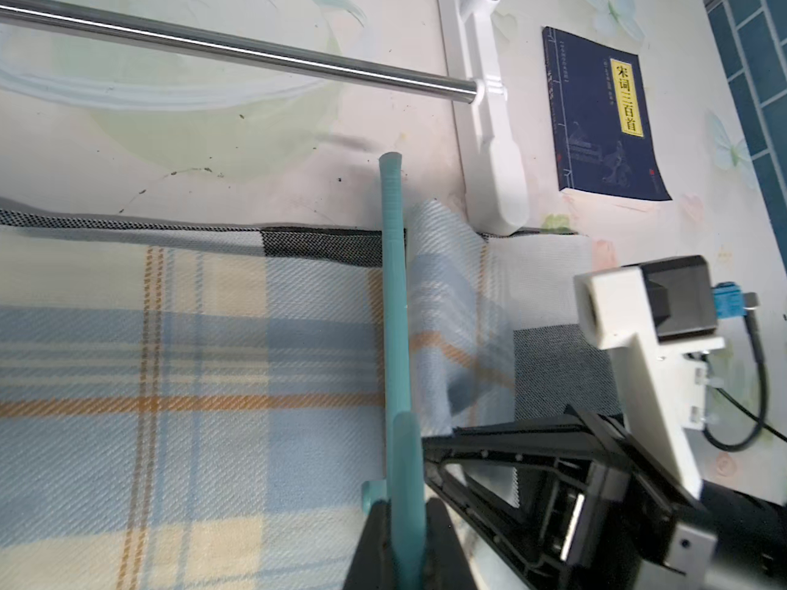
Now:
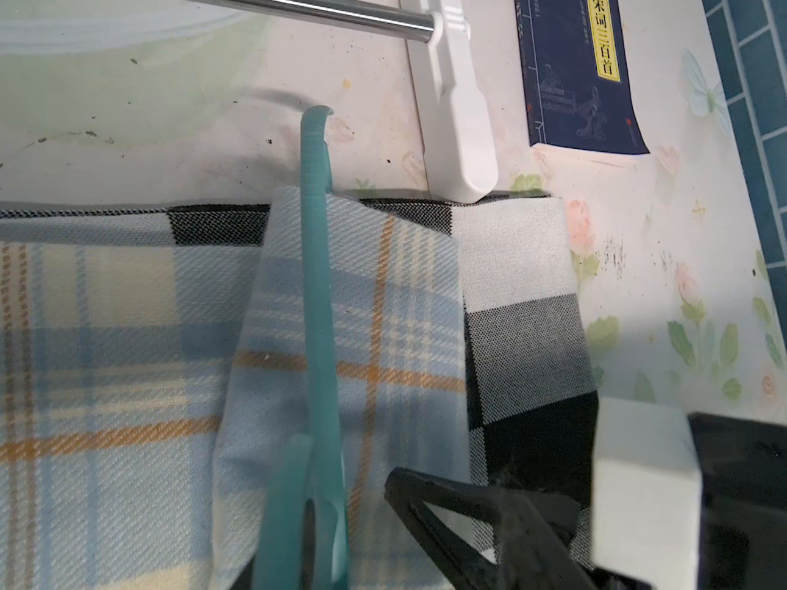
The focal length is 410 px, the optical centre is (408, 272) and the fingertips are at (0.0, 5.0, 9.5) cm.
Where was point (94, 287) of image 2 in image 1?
[207, 284]
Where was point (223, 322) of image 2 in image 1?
[300, 319]
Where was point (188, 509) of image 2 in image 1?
[265, 470]
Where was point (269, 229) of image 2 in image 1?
[337, 248]
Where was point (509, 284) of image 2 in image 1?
[541, 309]
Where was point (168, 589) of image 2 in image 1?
[246, 534]
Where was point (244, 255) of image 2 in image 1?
[318, 267]
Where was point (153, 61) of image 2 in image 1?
[256, 116]
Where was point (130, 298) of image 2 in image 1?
[232, 295]
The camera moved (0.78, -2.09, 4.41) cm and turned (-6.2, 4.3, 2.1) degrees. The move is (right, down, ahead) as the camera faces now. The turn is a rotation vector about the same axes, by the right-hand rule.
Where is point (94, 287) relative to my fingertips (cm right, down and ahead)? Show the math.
Match in image 1: (207, 284)
Lens distortion: small
Corrected for the turn = (207, 284) rotated by (6.2, -4.3, -2.1) degrees = (167, 247)
Disparity in x = 167 - 94 = 73 px
Pixels from centre = 167 - 408 = -241 px
Depth = (focal length · move right - pixels from centre · move ahead) / disparity = (410 · 0.78 - (-241) · 4.41) / 73 = (319.8 - (-1062.81)) / 73 = 1382.61 / 73 = 18.9 cm
Right of the camera = (x - centre x) · depth / focal length = (94 - 408) · 18.9 / 410 = -14.5 cm
Down from the camera = (y - centre y) · depth / focal length = (287 - 272) · 18.9 / 410 = 0.7 cm
Offset = (right, down, depth) - fingertips = (-14.5, 0.7, 18.9) - (0.0, 5.0, 9.5) = (-14.5, -4.3, 9.4) cm
Is that point where the fingertips would close? no
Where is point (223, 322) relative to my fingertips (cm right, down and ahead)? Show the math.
Match in image 1: (300, 319)
Lens distortion: small
Corrected for the turn = (300, 319) rotated by (6.2, -4.3, -2.1) degrees = (268, 280)
Disparity in x = 268 - 223 = 45 px
Pixels from centre = 268 - 408 = -140 px
Depth = (focal length · move right - pixels from centre · move ahead) / disparity = (410 · 0.78 - (-140) · 4.41) / 45 = (319.8 - (-617.4)) / 45 = 937.2 / 45 = 20.8 cm
Right of the camera ≈ -9.4 cm
Down from the camera ≈ 2.3 cm
Offset = (right, down, depth) - fingertips = (-9.4, 2.3, 20.8) - (0.0, 5.0, 9.5) = (-9.4, -2.7, 11.3) cm
Is that point where the fingertips would close? no
